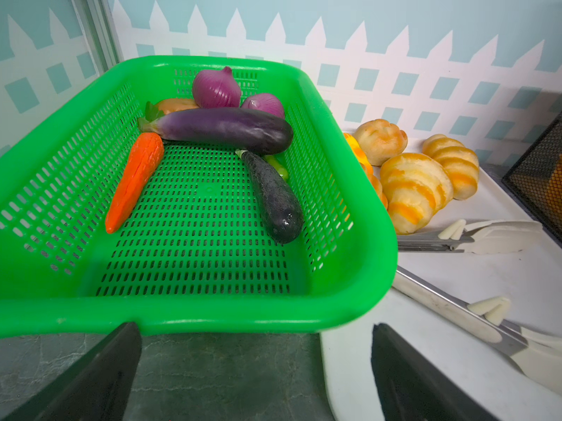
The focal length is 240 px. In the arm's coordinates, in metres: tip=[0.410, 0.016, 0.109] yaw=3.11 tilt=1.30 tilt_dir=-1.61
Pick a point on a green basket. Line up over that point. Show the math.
Green basket: pixel (23, 268)
Spot straight below the gripper: (242, 399)
Gap right in the picture ≈ -0.151 m
Gap up in the picture ≈ 0.055 m
Picture right, in the arm's axes = (cos(yaw), sin(yaw)) = (cos(3.11), sin(3.11)) = (-1.000, 0.032)
Picture up, in the arm's axes = (-sin(yaw), cos(yaw)) = (-0.032, -1.000)
Move = gap right × picture right + gap up × picture up = -0.151 × (-1.000, 0.032) + 0.055 × (-0.032, -1.000) = (0.149, -0.060) m
New position = tip + move = (0.410, 0.016) + (0.149, -0.060) = (0.559, -0.044) m
Distance to move = √(0.149² + (-0.060)²) = 0.161 m
Already lined up (within 0.02 m)? 0.161 ≥ 0.02, so no
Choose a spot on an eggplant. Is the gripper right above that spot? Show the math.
Eggplant: pixel (253, 130)
Spot straight below the gripper: (242, 399)
Gap right in the picture ≈ 0.003 m
Gap up in the picture ≈ 0.239 m
Picture right, in the arm's axes = (cos(yaw), sin(yaw)) = (cos(3.11), sin(3.11)) = (-1.000, 0.032)
Picture up, in the arm's axes = (-sin(yaw), cos(yaw)) = (-0.032, -1.000)
Move = gap right × picture right + gap up × picture up = 0.003 × (-1.000, 0.032) + 0.239 × (-0.032, -1.000) = (-0.011, -0.239) m
New position = tip + move = (0.410, 0.016) + (-0.011, -0.239) = (0.399, -0.223) m
Distance to move = √((-0.011)² + (-0.239)²) = 0.239 m
Lined up (within 0.02 m)? 0.239 ≥ 0.02, so no
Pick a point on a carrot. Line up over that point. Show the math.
Carrot: pixel (147, 151)
Spot straight below the gripper: (242, 399)
Gap right in the picture ≈ -0.127 m
Gap up in the picture ≈ 0.225 m
Picture right, in the arm's axes = (cos(yaw), sin(yaw)) = (cos(3.11), sin(3.11)) = (-1.000, 0.032)
Picture up, in the arm's axes = (-sin(yaw), cos(yaw)) = (-0.032, -1.000)
Move = gap right × picture right + gap up × picture up = -0.127 × (-1.000, 0.032) + 0.225 × (-0.032, -1.000) = (0.120, -0.229) m
New position = tip + move = (0.410, 0.016) + (0.120, -0.229) = (0.530, -0.213) m
Distance to move = √(0.120² + (-0.229)²) = 0.259 m
Already lined up (within 0.02 m)? 0.259 ≥ 0.02, so no
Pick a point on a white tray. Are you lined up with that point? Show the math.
White tray: pixel (482, 274)
Spot straight below the gripper: (242, 399)
Gap right in the picture ≈ 0.237 m
Gap up in the picture ≈ 0.094 m
Picture right, in the arm's axes = (cos(yaw), sin(yaw)) = (cos(3.11), sin(3.11)) = (-1.000, 0.032)
Picture up, in the arm's axes = (-sin(yaw), cos(yaw)) = (-0.032, -1.000)
Move = gap right × picture right + gap up × picture up = 0.237 × (-1.000, 0.032) + 0.094 × (-0.032, -1.000) = (-0.240, -0.086) m
New position = tip + move = (0.410, 0.016) + (-0.240, -0.086) = (0.170, -0.070) m
Distance to move = √((-0.240)² + (-0.086)²) = 0.255 m
Lined up (within 0.02 m)? 0.255 ≥ 0.02, so no
